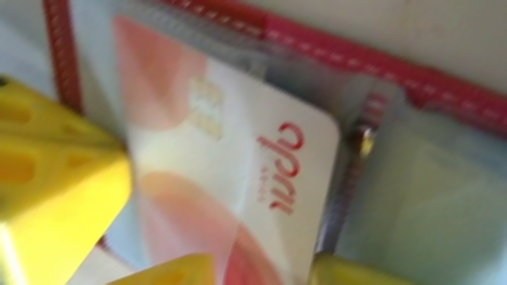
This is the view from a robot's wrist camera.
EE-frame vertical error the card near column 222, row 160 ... Up: 0.02 meters
